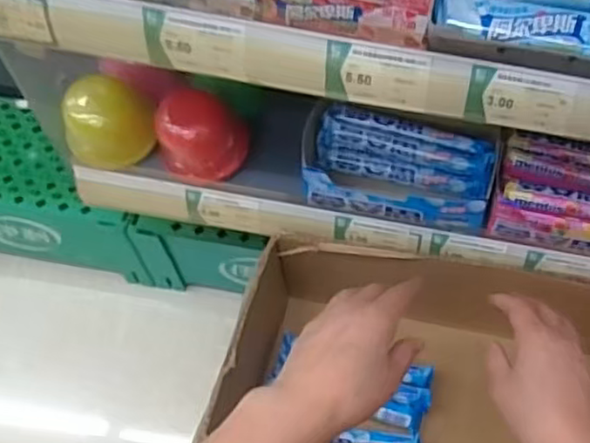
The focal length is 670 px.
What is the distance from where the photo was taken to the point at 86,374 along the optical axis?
0.825 metres

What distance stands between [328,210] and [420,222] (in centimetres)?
8.6

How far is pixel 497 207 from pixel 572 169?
0.078m

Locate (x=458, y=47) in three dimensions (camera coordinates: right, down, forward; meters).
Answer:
(0.108, -0.113, 0.432)

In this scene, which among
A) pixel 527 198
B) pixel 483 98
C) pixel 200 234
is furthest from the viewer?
pixel 200 234

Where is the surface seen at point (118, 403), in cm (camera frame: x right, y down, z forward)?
(-19.9, 21.2, 80.7)

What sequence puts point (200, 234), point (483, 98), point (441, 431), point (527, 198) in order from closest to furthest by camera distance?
point (483, 98) < point (527, 198) < point (441, 431) < point (200, 234)

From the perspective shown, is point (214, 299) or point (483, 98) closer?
point (483, 98)

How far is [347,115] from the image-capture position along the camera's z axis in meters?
0.638

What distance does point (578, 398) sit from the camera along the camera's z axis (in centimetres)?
39.5

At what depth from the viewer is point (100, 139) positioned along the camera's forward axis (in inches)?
25.30

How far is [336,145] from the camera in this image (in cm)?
63.2

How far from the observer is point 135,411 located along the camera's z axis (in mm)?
801

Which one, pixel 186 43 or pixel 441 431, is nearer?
pixel 186 43

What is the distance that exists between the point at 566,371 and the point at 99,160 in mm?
450

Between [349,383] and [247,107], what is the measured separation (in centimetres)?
37.6

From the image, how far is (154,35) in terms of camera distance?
492 mm

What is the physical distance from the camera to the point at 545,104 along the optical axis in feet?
1.419

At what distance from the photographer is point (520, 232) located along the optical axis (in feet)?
1.878

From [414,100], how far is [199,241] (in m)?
0.383

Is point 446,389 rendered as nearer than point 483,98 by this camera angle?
No

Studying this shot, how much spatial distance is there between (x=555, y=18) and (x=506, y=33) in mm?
32

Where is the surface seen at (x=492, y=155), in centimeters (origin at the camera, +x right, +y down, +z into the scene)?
(18.2, -6.1, 59.6)
